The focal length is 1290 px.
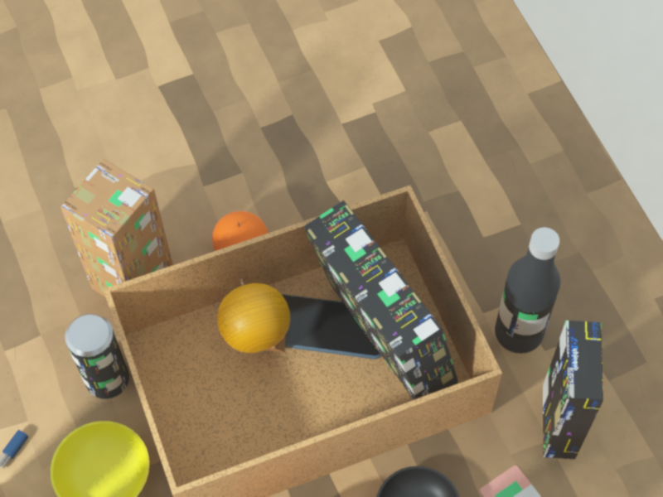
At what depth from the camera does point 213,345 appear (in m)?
1.562

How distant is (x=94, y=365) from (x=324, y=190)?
15.75 inches

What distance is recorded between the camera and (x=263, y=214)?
65.04 inches

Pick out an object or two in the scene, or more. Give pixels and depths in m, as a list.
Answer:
- plug [12,448]: 1.490 m
- bottle [529,295]: 1.429 m

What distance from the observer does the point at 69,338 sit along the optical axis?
4.672 ft

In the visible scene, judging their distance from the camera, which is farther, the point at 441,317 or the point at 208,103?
the point at 208,103

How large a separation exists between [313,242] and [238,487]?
11.28 inches

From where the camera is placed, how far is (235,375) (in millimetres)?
1543

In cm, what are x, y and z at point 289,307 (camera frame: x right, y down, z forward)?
(-5.1, 7.3, 157.6)

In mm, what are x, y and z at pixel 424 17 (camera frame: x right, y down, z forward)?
(131, -323, 1802)

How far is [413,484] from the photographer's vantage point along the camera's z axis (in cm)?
147.2

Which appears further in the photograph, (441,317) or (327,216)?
(441,317)

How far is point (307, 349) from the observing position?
5.095ft

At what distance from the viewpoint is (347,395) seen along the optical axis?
5.018ft

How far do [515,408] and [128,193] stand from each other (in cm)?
51.8

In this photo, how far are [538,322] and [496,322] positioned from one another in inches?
3.03

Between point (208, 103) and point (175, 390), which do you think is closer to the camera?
point (175, 390)

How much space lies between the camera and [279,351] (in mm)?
1546
